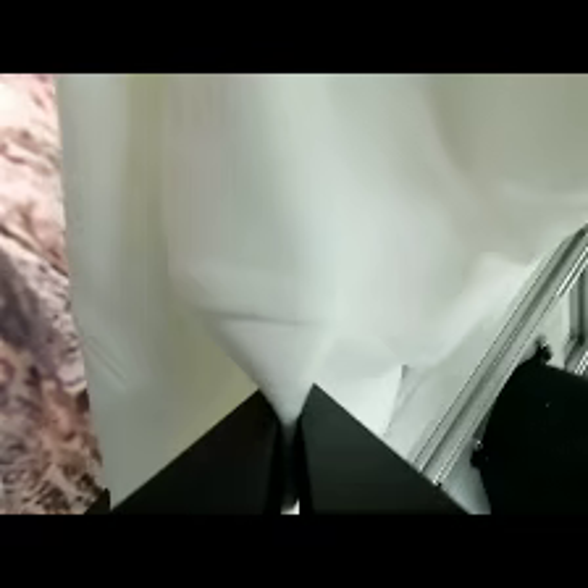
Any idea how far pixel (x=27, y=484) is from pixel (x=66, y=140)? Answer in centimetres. 10.1
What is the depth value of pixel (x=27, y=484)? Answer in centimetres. 18.7
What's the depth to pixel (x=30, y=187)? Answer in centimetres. 16.3
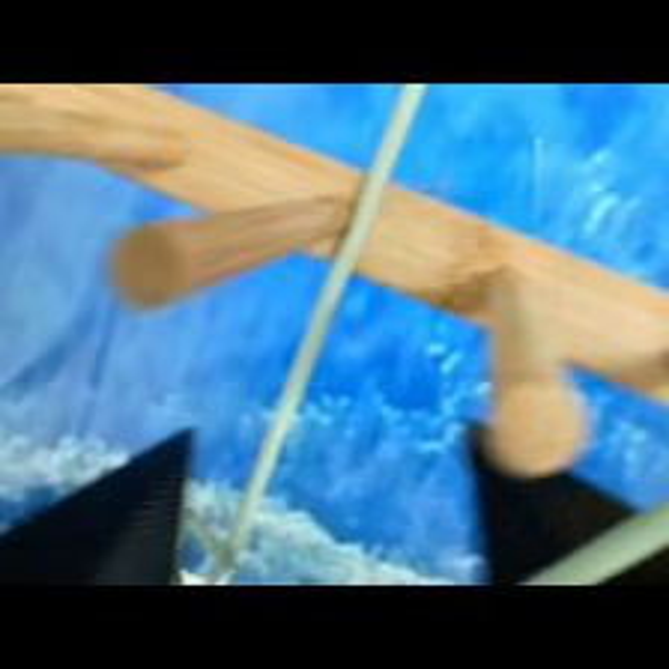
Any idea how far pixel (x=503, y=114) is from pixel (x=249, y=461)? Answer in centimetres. 9.3
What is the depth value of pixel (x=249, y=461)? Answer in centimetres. 16.8
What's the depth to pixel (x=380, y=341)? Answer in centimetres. 15.4
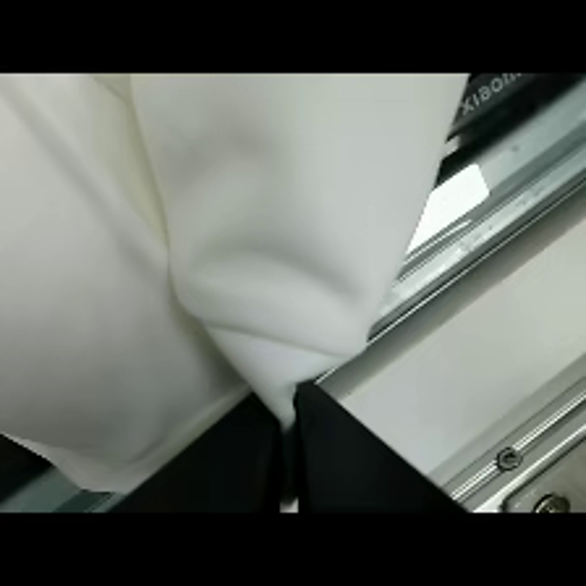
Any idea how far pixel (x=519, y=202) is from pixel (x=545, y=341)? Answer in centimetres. 6.1
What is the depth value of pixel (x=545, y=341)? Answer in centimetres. 25.3
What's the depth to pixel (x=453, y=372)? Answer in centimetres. 24.3
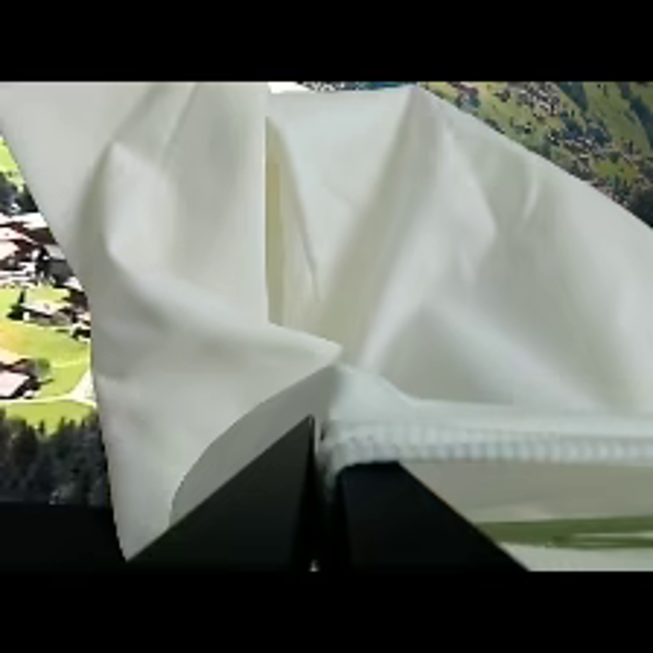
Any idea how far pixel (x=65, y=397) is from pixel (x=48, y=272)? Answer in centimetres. 5.7
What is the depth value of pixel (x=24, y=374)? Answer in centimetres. 30.9
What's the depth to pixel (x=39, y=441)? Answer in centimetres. 31.4
